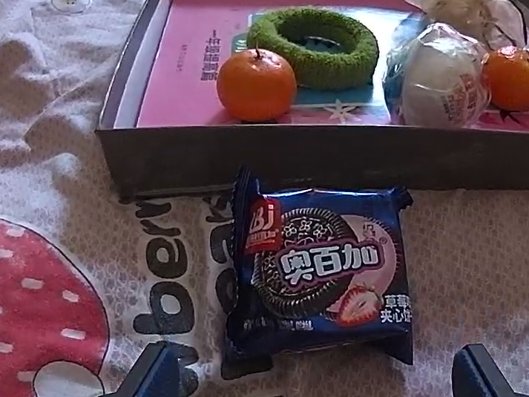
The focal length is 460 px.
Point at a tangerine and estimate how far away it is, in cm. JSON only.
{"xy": [254, 81], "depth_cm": 20.1}
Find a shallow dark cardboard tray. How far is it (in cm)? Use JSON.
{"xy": [151, 161], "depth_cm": 17.8}
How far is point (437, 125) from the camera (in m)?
0.192
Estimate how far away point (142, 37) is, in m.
0.233
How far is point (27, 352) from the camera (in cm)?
13.3
